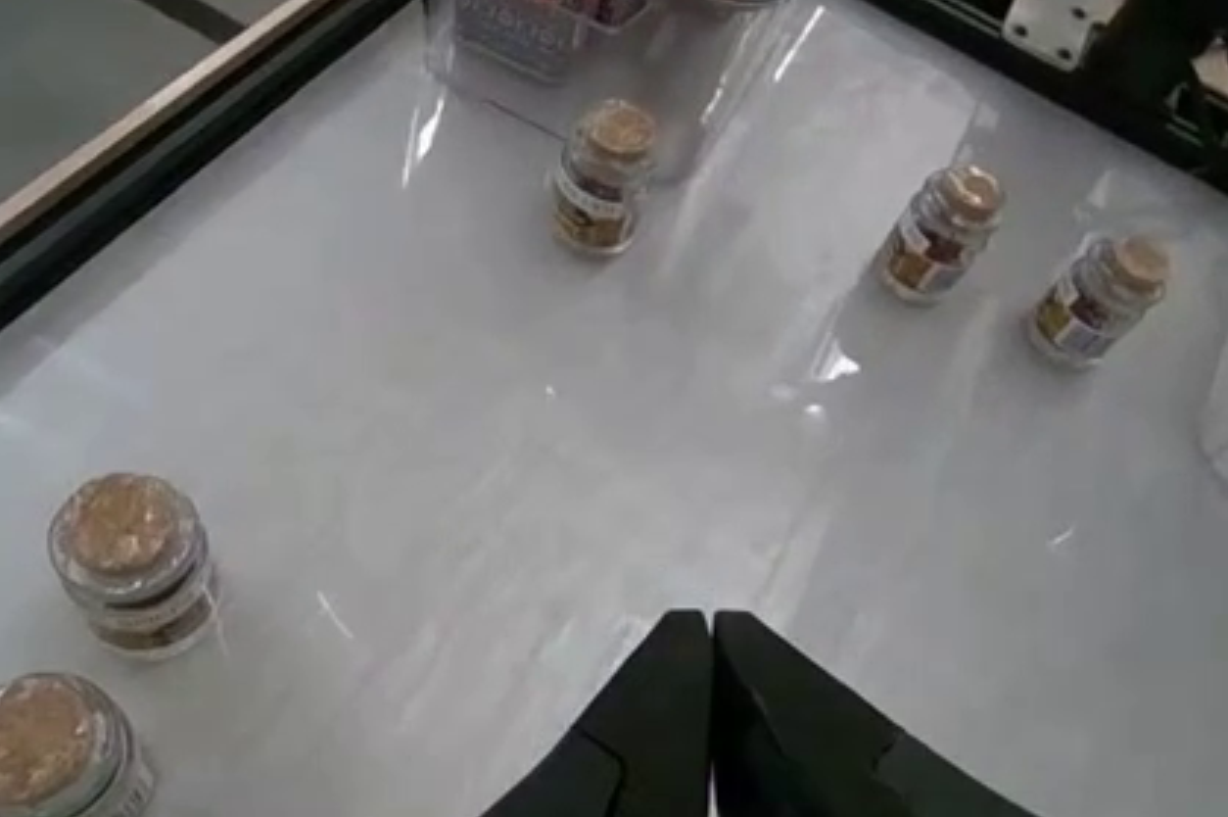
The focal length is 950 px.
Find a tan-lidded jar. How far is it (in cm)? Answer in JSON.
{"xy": [947, 221], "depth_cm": 43.3}
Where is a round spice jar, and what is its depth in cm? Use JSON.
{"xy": [45, 759], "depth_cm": 23.0}
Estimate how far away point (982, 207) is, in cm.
42.7
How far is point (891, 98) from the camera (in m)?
0.550
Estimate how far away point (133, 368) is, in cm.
35.1
